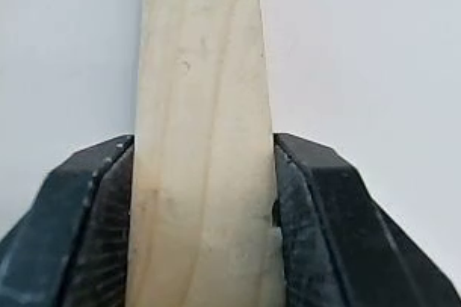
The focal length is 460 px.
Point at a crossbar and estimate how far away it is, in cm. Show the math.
Pixel: (201, 27)
Opposite edges: (138, 87), (268, 87)
Apparent size = 268 - 138 = 130 px
Real size ≈ 2.8 cm
Depth = focal length × real size / apparent size = 460 × 2.8 / 130 = 9.9 cm
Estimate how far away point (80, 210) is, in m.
0.07
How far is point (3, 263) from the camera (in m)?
0.06
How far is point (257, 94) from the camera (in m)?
0.10
